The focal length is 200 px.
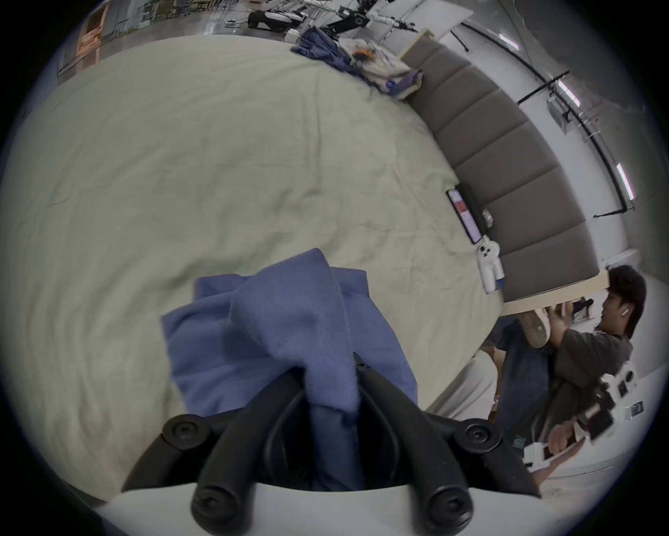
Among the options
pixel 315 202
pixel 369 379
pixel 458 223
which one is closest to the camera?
pixel 369 379

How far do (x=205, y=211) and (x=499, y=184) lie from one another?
0.696m

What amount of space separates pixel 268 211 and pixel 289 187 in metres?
0.043

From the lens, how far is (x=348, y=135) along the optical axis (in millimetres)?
304

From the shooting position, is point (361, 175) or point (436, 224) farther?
point (436, 224)

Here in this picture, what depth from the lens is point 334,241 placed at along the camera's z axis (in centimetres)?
22.2

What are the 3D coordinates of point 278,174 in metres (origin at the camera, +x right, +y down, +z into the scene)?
(-0.067, -0.112, 0.211)

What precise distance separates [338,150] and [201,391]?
1.120 feet

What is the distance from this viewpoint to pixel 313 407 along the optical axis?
0.076 m

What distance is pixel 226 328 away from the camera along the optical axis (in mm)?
123

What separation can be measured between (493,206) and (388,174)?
409mm

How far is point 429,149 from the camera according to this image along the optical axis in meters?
0.484

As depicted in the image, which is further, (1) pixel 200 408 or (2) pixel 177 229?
(2) pixel 177 229

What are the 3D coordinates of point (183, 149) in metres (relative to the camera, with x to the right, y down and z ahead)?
(-0.177, -0.140, 0.158)

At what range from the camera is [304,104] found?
0.280 metres

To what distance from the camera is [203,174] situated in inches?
6.52

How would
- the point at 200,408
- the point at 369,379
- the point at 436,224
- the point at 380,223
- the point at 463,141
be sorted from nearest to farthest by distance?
the point at 369,379, the point at 200,408, the point at 380,223, the point at 436,224, the point at 463,141

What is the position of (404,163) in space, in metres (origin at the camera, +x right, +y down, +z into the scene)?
(0.147, -0.225, 0.366)

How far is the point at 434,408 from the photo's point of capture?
0.859 feet

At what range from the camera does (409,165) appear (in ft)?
1.229

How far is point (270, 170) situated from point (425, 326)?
290 millimetres

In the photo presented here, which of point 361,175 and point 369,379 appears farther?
point 361,175

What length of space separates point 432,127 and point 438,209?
0.453m
